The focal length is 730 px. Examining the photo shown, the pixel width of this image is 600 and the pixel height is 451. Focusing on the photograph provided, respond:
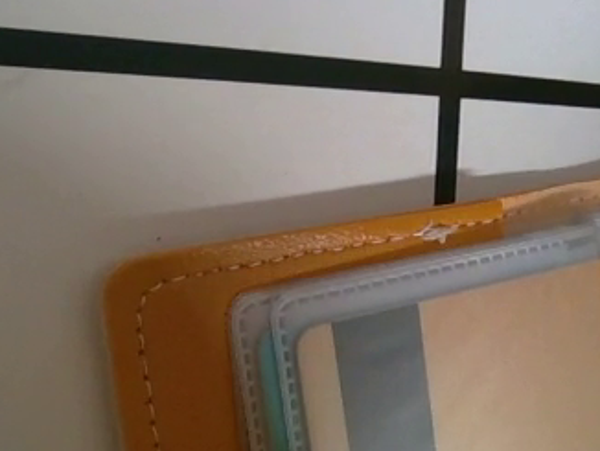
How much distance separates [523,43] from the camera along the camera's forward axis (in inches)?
4.40

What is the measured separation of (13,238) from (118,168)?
0.046ft

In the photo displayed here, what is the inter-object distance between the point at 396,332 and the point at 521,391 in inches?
0.91

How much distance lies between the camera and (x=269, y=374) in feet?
0.291

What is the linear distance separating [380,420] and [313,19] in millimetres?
53

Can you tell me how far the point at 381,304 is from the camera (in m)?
0.094

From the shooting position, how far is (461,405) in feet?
0.324

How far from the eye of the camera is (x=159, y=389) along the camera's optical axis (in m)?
0.086

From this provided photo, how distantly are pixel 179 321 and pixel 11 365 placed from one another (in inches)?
0.76

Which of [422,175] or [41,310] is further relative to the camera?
[422,175]

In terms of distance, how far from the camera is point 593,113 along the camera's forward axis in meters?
0.120

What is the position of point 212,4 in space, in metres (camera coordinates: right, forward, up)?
(-0.010, 0.089, 0.026)

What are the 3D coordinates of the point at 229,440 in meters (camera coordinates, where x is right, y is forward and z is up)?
(-0.009, 0.090, -0.027)

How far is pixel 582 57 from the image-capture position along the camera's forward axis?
4.63 inches

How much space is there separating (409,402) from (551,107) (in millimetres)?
53

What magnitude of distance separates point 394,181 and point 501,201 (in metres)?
0.018

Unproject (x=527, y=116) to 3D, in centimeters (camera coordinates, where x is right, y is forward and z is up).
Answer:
(3.5, 11.3, 1.7)

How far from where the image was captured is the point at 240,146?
0.092 metres

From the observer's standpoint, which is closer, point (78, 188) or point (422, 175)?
point (78, 188)

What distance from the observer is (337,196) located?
3.91 inches

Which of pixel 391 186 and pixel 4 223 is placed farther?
pixel 391 186
